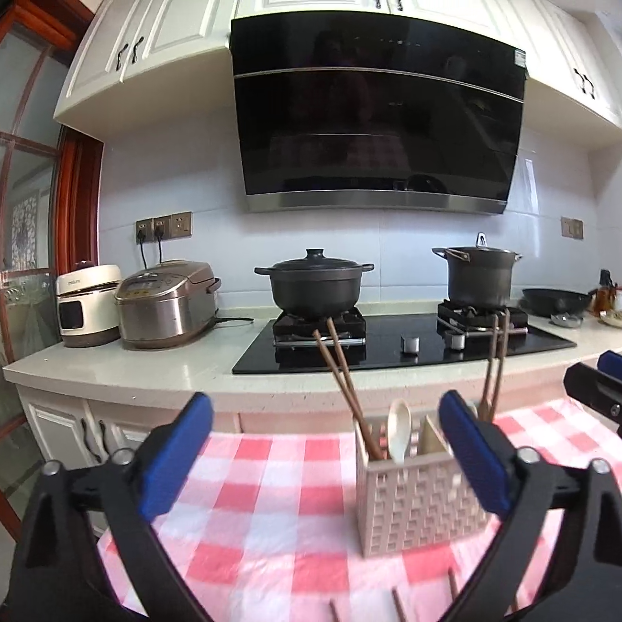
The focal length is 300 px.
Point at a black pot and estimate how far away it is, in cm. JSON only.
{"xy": [317, 286], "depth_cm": 65.6}
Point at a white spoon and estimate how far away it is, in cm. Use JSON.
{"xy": [400, 419], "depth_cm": 26.6}
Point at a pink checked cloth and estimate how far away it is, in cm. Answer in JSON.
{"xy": [259, 534], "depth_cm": 26.7}
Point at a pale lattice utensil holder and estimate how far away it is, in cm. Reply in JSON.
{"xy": [421, 502], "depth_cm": 21.2}
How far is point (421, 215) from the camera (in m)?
0.990
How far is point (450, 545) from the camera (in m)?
0.229
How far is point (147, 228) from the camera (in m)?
0.965
